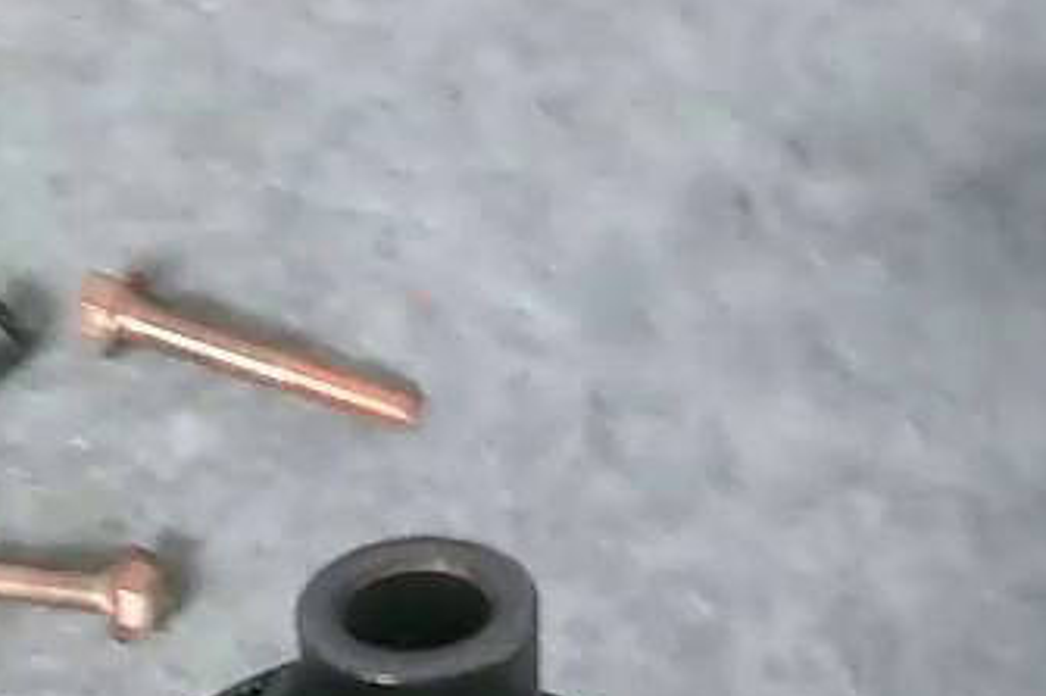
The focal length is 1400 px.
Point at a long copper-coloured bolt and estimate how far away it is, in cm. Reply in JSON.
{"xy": [117, 316], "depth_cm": 30.0}
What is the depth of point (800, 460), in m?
0.298
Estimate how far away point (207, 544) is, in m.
0.309
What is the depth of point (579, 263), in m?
0.306
